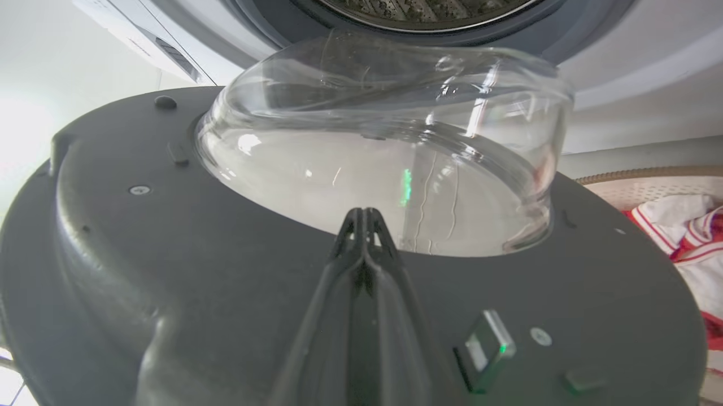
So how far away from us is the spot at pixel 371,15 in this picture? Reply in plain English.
The camera sees the spot at pixel 371,15 at a depth of 16.0in.
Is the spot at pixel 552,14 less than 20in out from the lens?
Yes
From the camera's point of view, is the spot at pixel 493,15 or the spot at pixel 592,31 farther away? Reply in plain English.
Of the spot at pixel 592,31 and the spot at pixel 493,15, the one with the larger depth is the spot at pixel 493,15.
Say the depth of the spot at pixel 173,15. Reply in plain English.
Measured from the camera, the spot at pixel 173,15 is 10.8in away.
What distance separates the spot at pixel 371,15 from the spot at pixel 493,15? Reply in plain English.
Going straight from the spot at pixel 371,15 to the spot at pixel 493,15 covers 6.6in.
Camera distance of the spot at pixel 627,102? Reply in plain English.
Along the camera's viewing axis, the spot at pixel 627,102 is 11.9in out.
